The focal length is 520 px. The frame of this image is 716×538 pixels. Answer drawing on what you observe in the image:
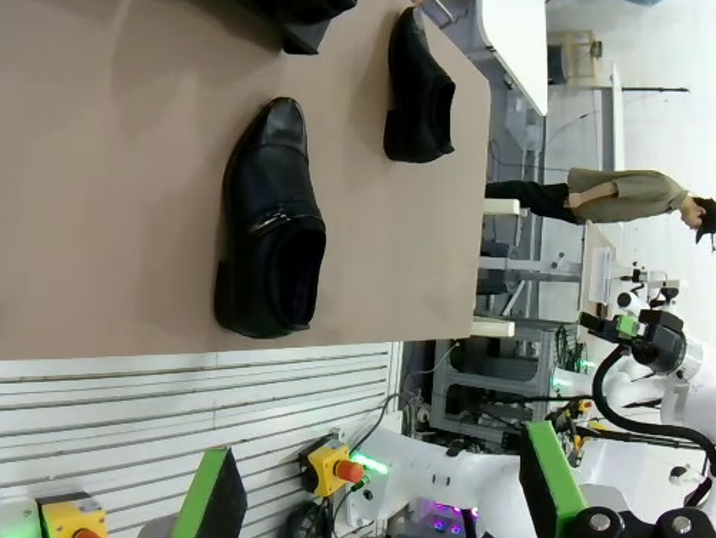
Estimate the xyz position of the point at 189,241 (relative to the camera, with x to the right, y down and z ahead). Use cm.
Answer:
(-17.2, -3.0, 51.2)

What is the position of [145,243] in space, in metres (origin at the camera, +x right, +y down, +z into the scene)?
(-0.203, -0.026, 0.467)

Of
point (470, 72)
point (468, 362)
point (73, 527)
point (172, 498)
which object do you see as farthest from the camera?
point (468, 362)

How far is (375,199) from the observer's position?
0.780 m

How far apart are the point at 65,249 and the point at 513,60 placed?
132.4cm

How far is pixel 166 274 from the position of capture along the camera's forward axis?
0.490 m

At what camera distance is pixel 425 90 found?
74.0cm

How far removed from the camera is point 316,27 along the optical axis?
0.539 meters

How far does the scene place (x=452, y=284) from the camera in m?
1.032

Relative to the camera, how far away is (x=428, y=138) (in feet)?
2.462

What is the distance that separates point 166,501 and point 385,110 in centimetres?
66.3

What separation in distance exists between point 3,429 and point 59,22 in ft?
1.376

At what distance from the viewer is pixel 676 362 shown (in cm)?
70.7

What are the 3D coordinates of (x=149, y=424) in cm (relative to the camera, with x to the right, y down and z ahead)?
(-27.7, 20.1, 62.7)

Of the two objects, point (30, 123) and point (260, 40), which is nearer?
point (30, 123)

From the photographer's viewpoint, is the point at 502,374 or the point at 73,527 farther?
the point at 502,374

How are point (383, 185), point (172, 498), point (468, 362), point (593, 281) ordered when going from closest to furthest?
point (172, 498) < point (383, 185) < point (593, 281) < point (468, 362)

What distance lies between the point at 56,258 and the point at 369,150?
488 mm

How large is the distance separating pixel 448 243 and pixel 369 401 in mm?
358

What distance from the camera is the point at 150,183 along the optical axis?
468mm

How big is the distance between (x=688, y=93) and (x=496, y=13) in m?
3.613

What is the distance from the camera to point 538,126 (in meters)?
4.530
